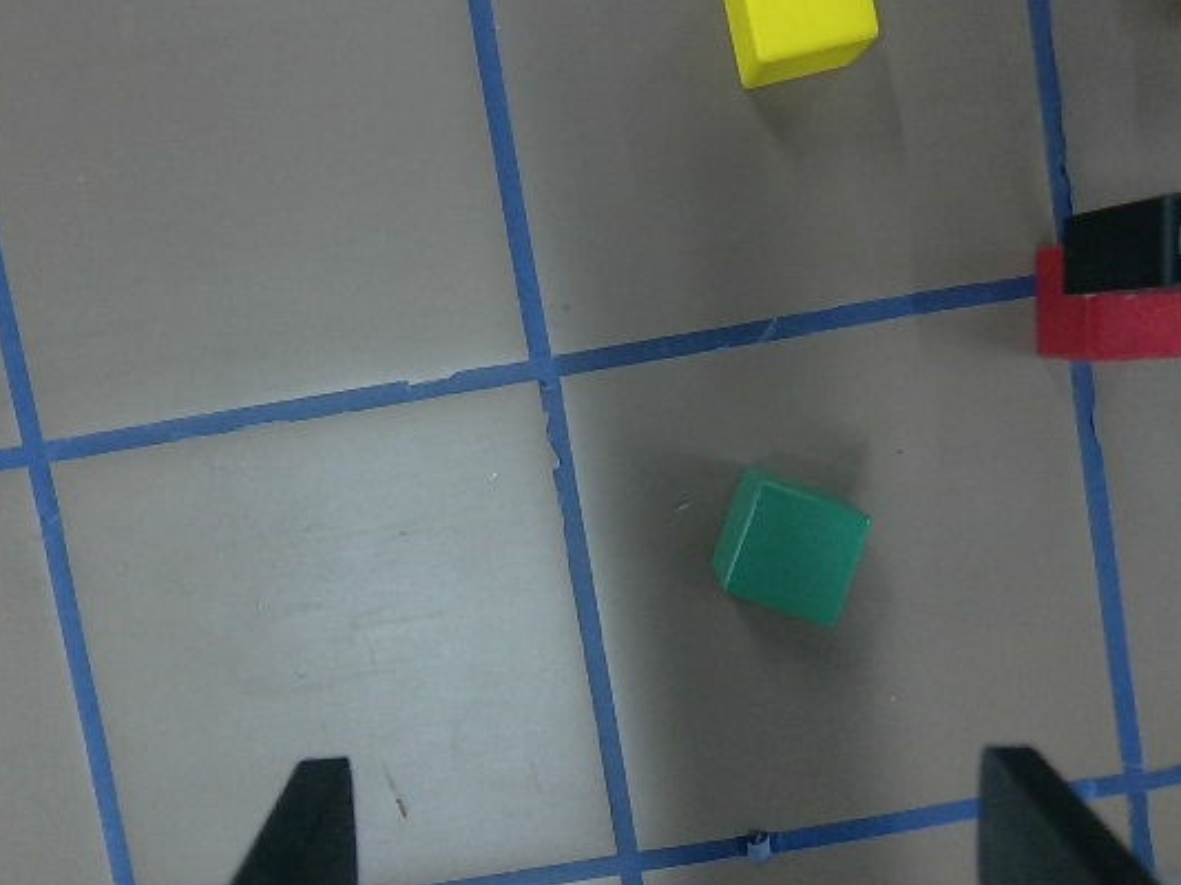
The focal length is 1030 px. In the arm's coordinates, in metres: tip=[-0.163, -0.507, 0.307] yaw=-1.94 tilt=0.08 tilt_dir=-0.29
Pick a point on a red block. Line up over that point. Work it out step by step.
Red block: at (1106, 326)
Spot straight below the gripper: (615, 505)
Offset right in the image: about 0.200 m
Offset up in the image: about 0.076 m
Image right, in the arm's axes = (cos(yaw), sin(yaw)) = (cos(-1.94), sin(-1.94)) = (-0.361, -0.933)
Image up, in the arm's axes = (-sin(yaw), cos(yaw)) = (0.933, -0.361)
Move = offset right * image right + offset up * image up = 0.200 * (-0.361, -0.933) + 0.076 * (0.933, -0.361) = (-0.001, -0.214) m
Goal = tip + move = (-0.163, -0.507) + (-0.001, -0.214) = (-0.164, -0.721) m
Distance to move = sqrt((-0.001)^2 + (-0.214)^2) = 0.214 m
Already lined up (within 0.02 m)? 0.214 >= 0.02, so no
